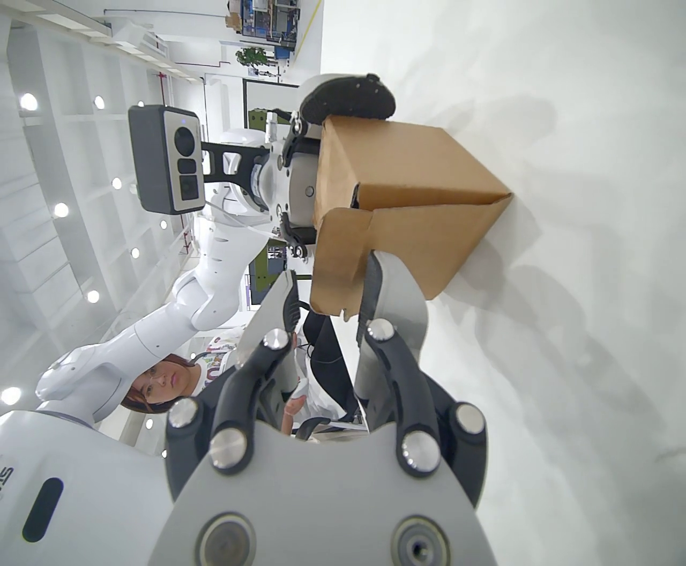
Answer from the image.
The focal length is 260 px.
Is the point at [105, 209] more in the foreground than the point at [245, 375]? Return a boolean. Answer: False
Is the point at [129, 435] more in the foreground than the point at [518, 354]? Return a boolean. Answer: False
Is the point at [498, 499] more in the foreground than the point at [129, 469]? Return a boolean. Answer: True
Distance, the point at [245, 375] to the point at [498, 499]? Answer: roughly 0.164 metres
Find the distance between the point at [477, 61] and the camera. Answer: It's 0.137 metres away.
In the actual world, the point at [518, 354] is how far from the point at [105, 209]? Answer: Estimated: 5.989 metres.
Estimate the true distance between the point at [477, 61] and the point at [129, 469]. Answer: I'd say 0.592 metres.
